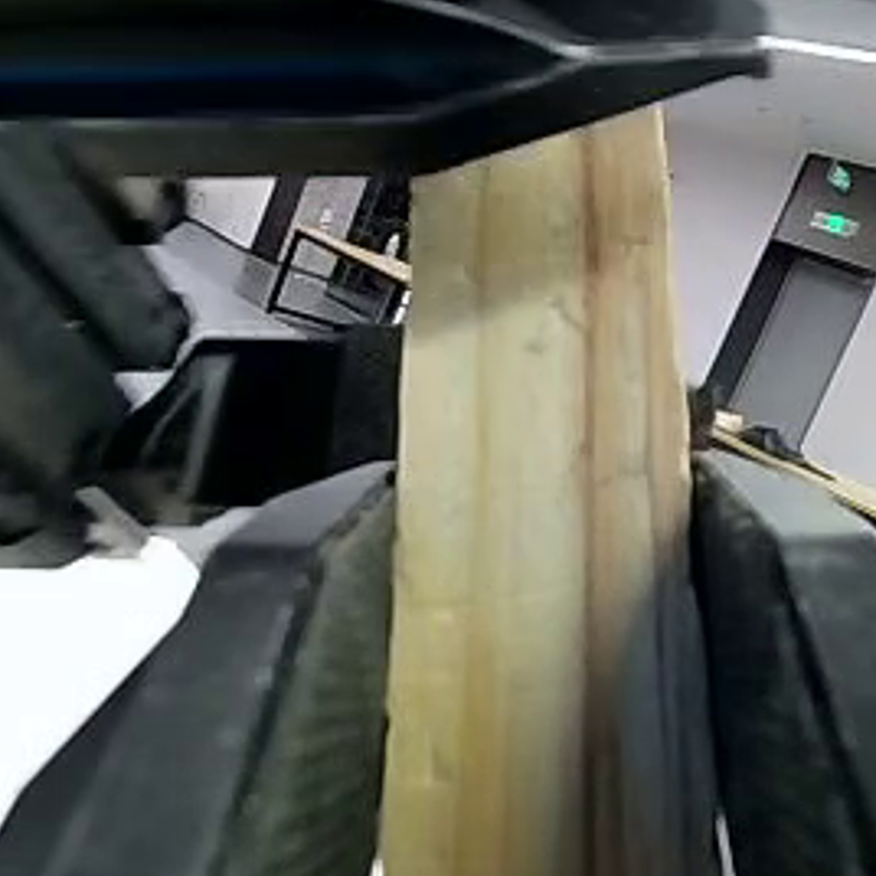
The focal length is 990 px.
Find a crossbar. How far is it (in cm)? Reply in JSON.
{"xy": [534, 629], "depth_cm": 8.4}
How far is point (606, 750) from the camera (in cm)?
8.1
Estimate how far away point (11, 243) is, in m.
0.116
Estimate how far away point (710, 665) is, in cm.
8.4
